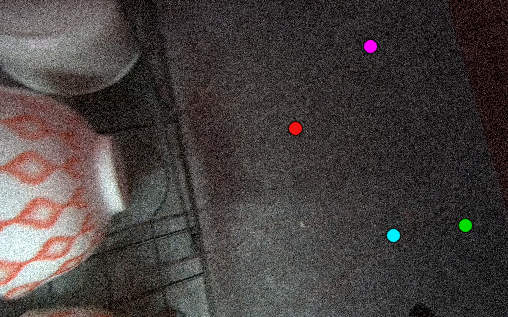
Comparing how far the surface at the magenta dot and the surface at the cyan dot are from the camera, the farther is the surface at the magenta dot.
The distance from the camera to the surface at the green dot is 0.28 meters.
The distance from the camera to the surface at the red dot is 0.29 meters.
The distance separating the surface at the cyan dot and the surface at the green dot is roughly 0.10 meters.
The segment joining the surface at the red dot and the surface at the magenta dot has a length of 0.15 meters.
